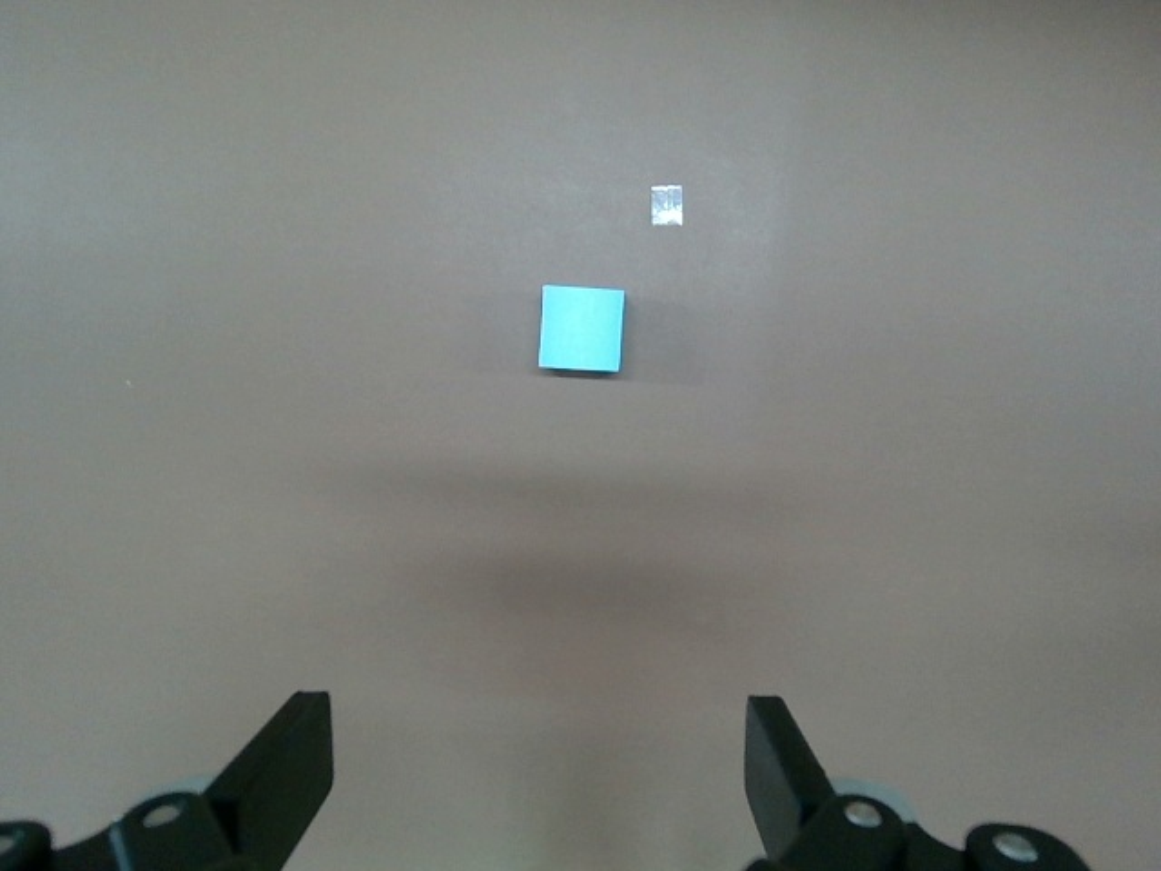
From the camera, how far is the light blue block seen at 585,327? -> approximately 532 millimetres
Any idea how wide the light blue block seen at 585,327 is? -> approximately 63 millimetres
